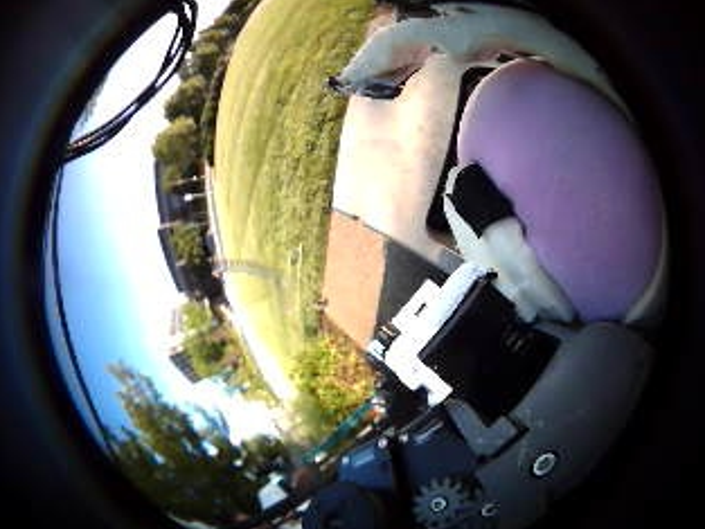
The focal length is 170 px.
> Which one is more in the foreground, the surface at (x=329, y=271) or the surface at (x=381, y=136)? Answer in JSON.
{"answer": "surface at (x=381, y=136)"}
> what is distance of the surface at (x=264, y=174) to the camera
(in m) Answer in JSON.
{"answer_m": 2.29}
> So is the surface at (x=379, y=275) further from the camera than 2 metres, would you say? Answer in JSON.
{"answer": false}
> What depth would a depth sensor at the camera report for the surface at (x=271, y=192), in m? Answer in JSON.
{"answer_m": 2.27}
